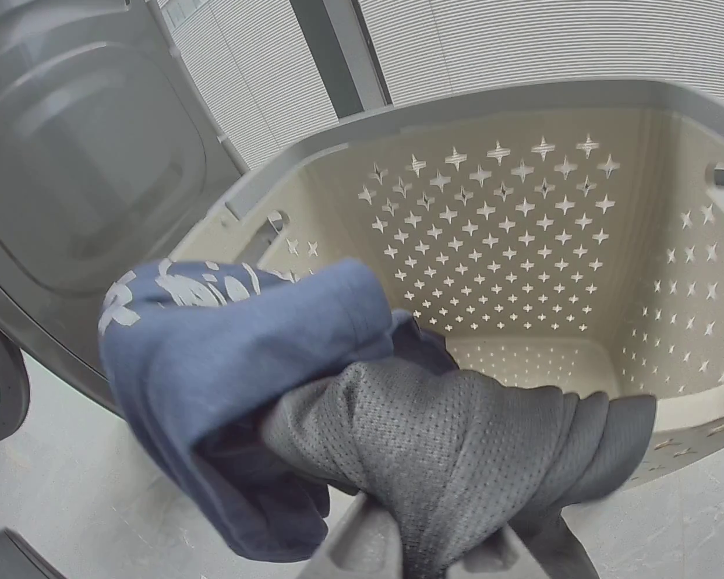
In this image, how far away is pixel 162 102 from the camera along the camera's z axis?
33.9cm

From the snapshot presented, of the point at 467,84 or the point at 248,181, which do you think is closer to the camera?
the point at 248,181

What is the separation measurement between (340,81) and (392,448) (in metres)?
0.665

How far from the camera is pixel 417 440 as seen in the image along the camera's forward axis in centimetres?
7.1

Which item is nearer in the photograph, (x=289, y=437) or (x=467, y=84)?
(x=289, y=437)

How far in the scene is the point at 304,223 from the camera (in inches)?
12.11

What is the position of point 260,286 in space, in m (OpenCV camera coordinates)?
(-0.066, -0.002, 0.195)

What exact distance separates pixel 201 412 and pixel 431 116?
0.873 ft

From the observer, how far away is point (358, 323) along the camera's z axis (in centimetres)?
12.8

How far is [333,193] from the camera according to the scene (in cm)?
31.3

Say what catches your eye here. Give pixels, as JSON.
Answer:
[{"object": "black mesh garment", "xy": [437, 443]}]

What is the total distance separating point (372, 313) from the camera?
0.134m

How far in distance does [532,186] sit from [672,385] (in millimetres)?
226

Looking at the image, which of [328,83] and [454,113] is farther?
[328,83]

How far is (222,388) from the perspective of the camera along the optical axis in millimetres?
90

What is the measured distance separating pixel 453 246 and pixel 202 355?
29.0cm

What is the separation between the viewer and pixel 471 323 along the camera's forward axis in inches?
16.68

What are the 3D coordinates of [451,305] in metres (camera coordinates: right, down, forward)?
(0.123, 0.022, 0.407)
